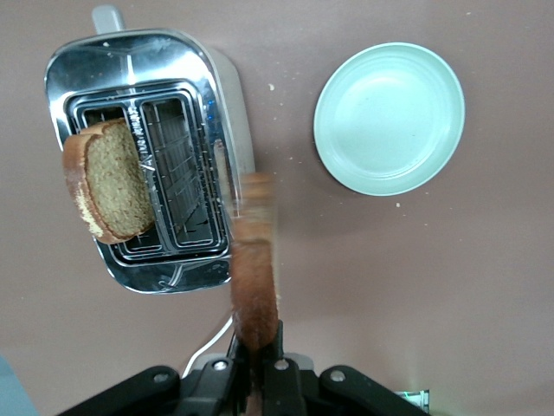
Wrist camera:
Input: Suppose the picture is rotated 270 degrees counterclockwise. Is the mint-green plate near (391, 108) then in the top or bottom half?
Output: Bottom
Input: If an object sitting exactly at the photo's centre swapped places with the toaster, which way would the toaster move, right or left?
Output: Right
